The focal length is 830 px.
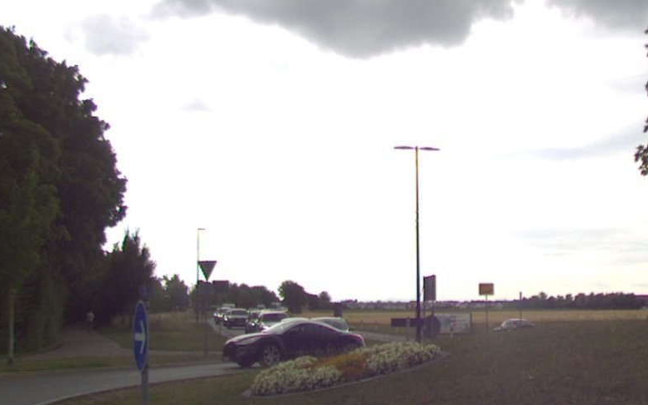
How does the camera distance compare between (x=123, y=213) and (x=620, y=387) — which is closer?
(x=620, y=387)

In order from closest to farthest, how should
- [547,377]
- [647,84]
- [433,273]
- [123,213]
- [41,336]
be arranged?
[547,377] < [647,84] < [433,273] < [41,336] < [123,213]

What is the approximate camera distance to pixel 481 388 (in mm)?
7641

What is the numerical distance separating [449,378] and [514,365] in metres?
0.82

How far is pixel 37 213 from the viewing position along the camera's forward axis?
25850 mm

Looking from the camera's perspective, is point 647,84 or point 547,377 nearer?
point 547,377

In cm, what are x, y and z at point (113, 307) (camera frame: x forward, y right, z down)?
(7689, -1855, 932)

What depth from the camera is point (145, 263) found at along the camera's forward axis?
209 feet

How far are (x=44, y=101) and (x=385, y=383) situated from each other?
33.5 m

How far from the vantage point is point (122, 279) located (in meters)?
63.7

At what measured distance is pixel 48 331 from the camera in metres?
41.2

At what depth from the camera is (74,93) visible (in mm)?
42411

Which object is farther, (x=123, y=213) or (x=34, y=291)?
(x=123, y=213)

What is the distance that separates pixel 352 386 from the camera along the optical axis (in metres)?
8.64

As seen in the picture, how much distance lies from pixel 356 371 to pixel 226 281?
33.8 meters

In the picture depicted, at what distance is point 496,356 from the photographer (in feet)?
30.2

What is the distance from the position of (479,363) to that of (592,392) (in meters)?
2.25

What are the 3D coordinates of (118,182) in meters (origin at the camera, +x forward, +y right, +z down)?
(50.54, -11.74, -1.01)

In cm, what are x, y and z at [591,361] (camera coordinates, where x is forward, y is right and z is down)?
(810, 272, 156)

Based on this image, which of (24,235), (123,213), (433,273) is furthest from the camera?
(123,213)

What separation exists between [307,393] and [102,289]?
6913 centimetres

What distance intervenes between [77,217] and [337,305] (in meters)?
14.6

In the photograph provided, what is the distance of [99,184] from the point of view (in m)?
43.3
